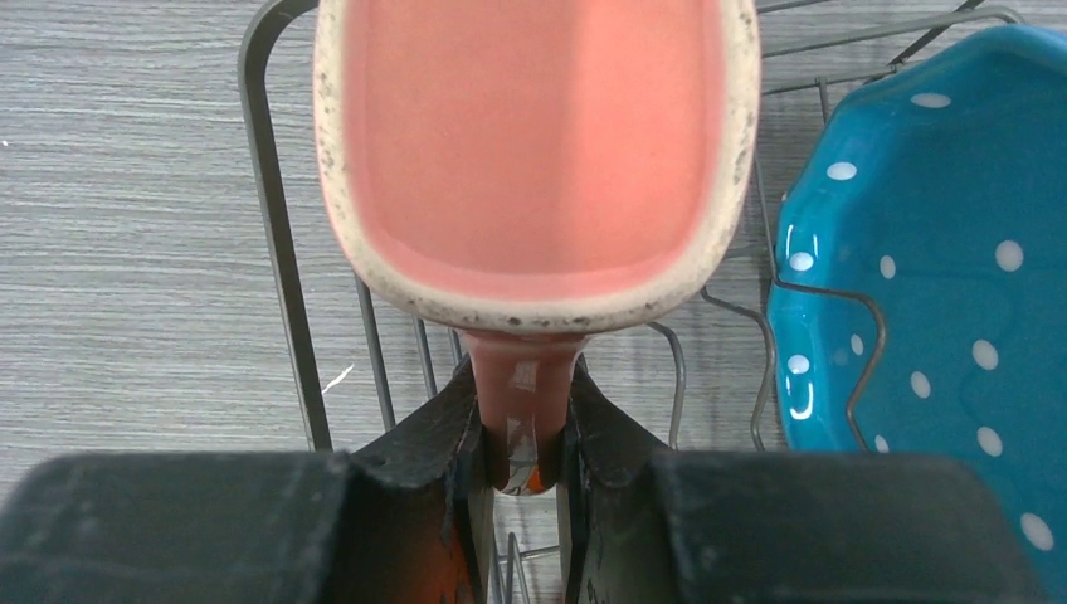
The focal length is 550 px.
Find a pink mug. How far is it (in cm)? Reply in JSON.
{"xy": [535, 126], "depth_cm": 7.5}
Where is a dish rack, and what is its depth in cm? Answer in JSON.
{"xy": [798, 84], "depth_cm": 23.3}
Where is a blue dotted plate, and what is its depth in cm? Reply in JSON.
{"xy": [924, 223], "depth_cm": 14.8}
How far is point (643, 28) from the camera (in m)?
0.074
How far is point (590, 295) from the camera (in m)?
0.080
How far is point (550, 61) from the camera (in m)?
0.073
